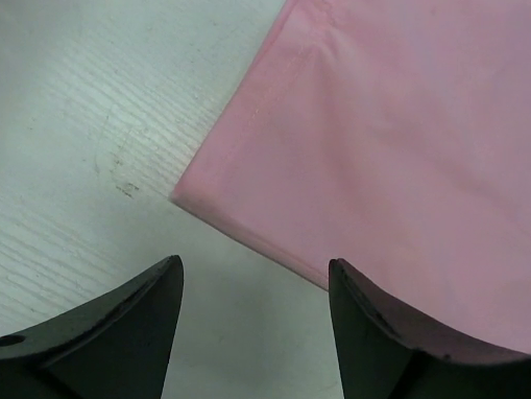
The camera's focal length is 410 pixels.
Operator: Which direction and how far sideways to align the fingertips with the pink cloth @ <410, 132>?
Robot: right by 8.0 cm
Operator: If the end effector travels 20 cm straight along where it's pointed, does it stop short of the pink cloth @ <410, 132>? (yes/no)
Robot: no
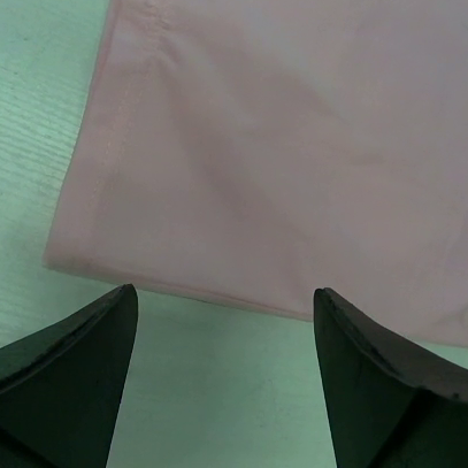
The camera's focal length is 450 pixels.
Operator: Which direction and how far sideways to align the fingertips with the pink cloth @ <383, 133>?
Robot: right by 8.2 cm
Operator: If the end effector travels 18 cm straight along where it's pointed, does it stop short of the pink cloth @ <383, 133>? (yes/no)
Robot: no
